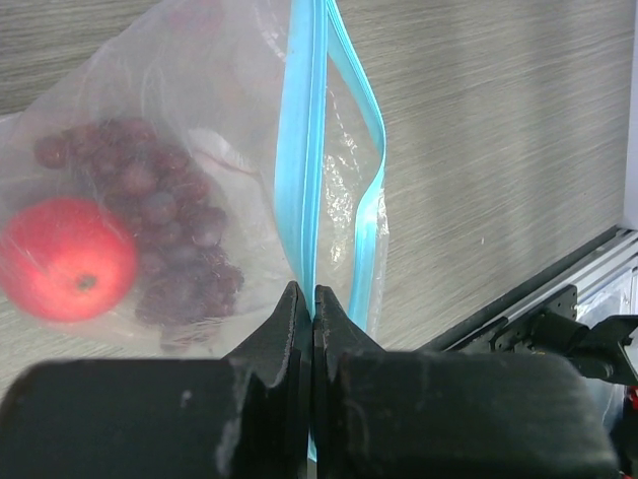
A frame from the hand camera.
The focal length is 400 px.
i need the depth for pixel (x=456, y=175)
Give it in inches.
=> 18.1 in
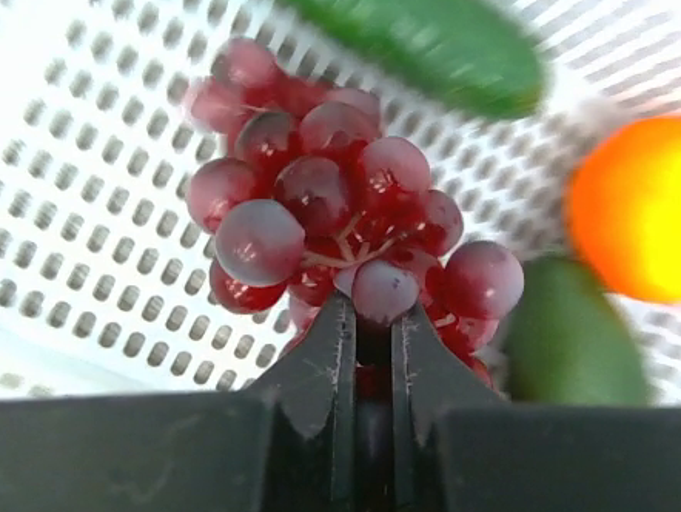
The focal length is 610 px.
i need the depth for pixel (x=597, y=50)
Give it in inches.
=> 9.1 in
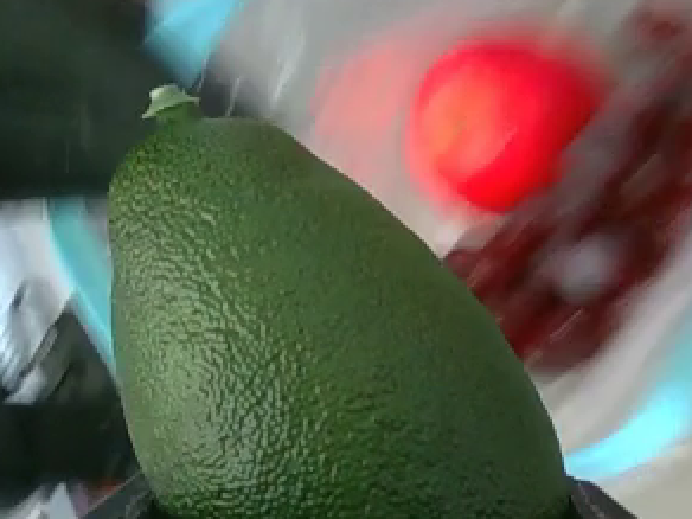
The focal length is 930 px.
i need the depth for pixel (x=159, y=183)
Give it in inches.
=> 4.8 in
